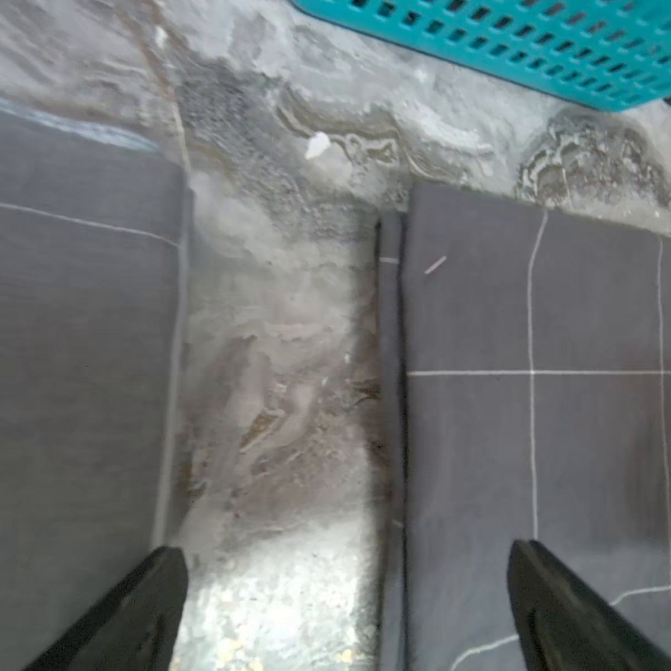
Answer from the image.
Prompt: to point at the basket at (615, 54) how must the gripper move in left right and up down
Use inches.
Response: Shift 4.3 inches right and 4.6 inches up.

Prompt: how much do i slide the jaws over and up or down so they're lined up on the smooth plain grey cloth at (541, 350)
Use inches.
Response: Move the gripper 3.4 inches right and 0.3 inches up.

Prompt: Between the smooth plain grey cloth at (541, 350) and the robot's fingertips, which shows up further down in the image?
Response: In the image, the robot's fingertips appear further down.

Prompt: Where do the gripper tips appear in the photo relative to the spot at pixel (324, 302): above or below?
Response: The gripper tips appear below the spot at pixel (324, 302) in the photo.

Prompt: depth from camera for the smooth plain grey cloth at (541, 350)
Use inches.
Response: 6.7 inches, roughly.

